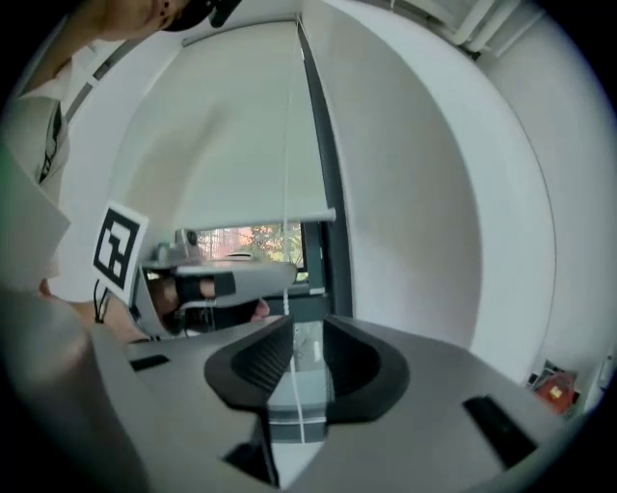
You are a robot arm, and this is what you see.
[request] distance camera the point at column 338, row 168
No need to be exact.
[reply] about 28 centimeters
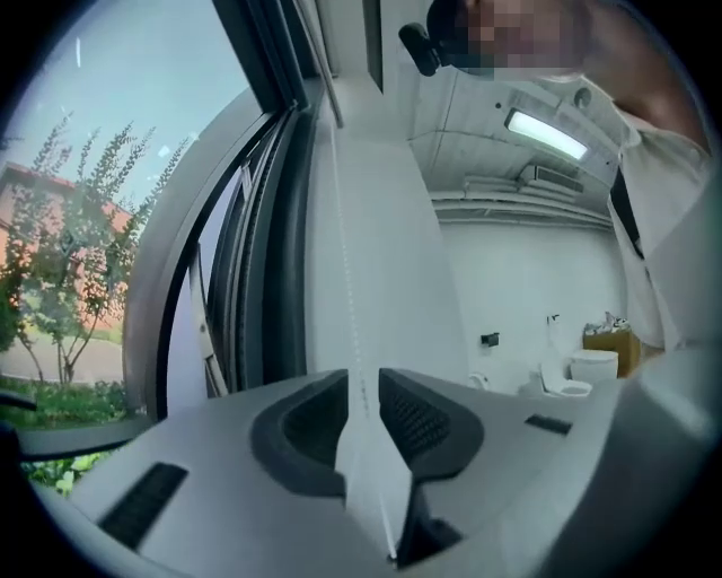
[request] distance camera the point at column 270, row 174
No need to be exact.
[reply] about 22 centimeters
